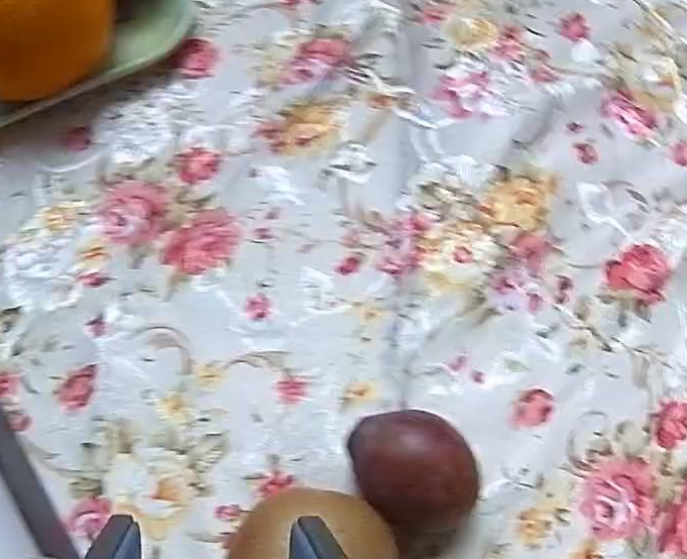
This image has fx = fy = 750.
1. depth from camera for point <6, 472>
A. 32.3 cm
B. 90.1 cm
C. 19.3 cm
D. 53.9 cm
C.
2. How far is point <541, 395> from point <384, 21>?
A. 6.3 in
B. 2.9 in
A.
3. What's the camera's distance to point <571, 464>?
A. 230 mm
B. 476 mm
A.
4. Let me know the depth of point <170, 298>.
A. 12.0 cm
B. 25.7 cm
B.
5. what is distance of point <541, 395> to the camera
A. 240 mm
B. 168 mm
A.
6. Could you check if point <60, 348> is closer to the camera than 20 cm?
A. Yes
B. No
B.
